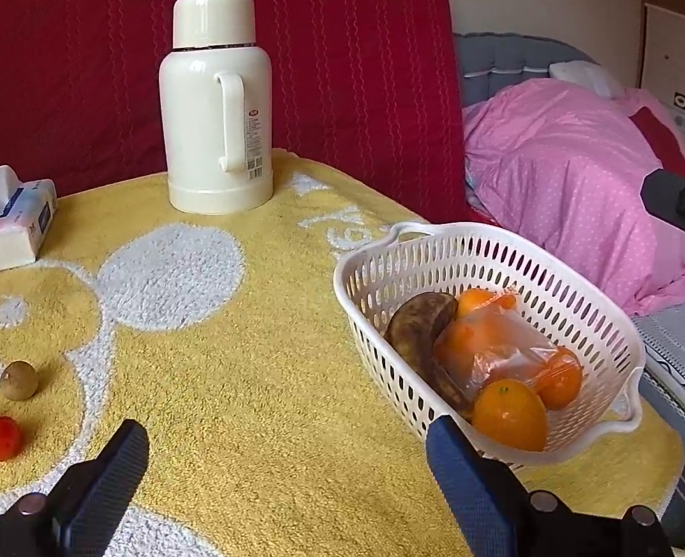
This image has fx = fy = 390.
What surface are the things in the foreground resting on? They are on a yellow, towel-like cloth with white patterns.
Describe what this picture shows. A robot's gripper reaches over a covered table holding a basket of fruit, a cream flask, a tissue pack and two small round items, with a pink-covered bed behind.
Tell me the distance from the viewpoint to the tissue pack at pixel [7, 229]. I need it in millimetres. Maybe 275 millimeters.
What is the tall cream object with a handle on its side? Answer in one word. Thermos
